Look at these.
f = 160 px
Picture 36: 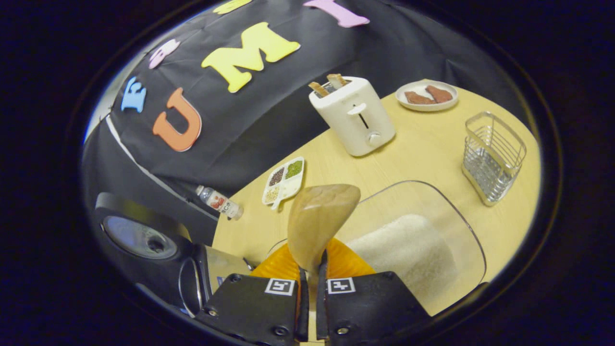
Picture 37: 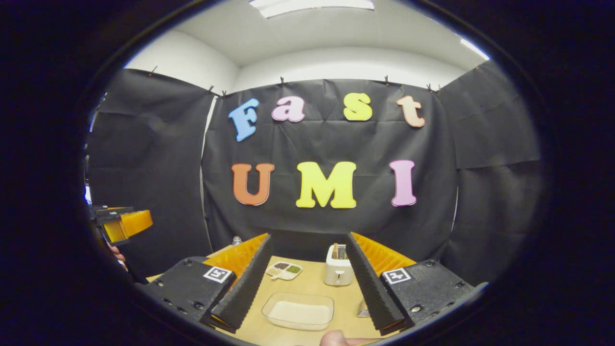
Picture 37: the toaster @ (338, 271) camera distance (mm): 474
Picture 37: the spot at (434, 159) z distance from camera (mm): 747
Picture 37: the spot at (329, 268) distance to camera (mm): 493
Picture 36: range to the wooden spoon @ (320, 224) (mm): 77
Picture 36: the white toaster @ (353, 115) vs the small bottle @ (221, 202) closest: white toaster
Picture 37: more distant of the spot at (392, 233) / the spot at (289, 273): spot at (392, 233)
